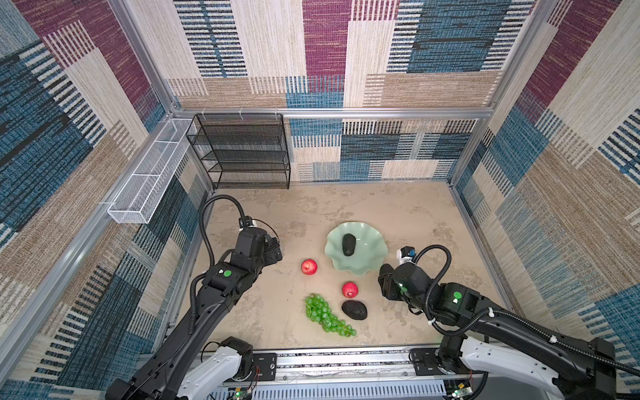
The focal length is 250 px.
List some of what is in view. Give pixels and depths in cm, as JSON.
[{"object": "green fake grape bunch", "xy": [318, 310], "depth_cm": 81.1}, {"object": "red fake apple", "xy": [350, 290], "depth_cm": 84.4}]
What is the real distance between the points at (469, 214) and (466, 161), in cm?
24.2
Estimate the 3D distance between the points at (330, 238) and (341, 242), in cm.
4.9
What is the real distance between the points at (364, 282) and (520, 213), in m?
0.575
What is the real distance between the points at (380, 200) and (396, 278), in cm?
63.5
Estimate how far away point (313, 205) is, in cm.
115.1
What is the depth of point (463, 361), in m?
0.625
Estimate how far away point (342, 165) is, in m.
1.203
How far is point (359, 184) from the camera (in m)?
1.259
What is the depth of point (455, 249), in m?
0.997
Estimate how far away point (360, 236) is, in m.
1.008
